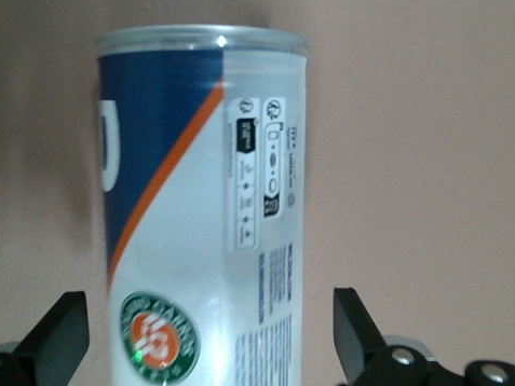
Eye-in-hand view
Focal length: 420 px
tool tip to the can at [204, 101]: 8.2 centimeters
